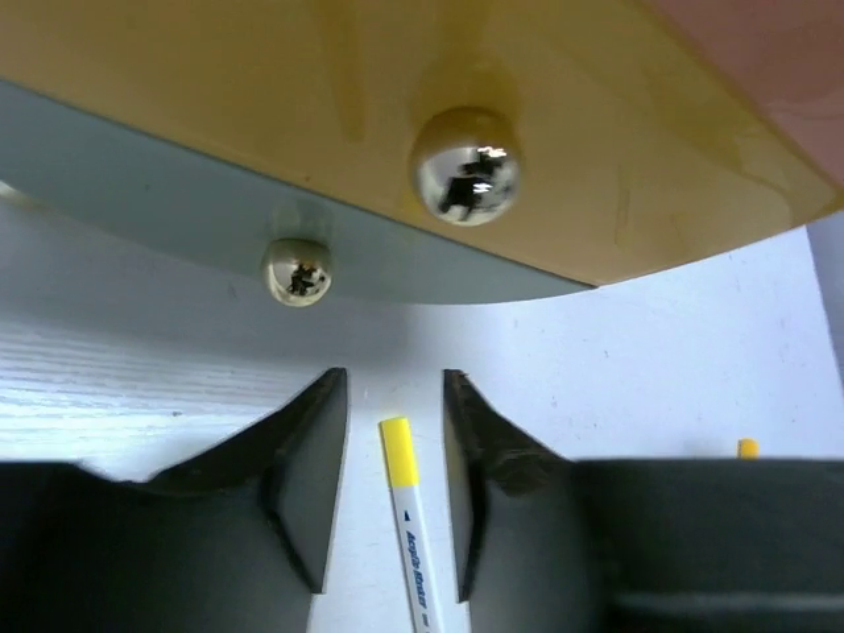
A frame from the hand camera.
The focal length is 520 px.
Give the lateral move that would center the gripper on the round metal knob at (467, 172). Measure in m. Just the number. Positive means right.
0.016
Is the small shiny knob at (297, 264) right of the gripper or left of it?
left
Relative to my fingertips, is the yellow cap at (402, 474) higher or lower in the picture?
lower
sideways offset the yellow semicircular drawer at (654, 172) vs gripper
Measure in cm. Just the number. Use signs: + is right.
6.1
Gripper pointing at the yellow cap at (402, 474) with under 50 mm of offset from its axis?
no
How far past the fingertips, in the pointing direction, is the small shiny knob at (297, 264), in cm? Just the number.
3.0
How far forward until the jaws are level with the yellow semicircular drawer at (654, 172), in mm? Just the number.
20
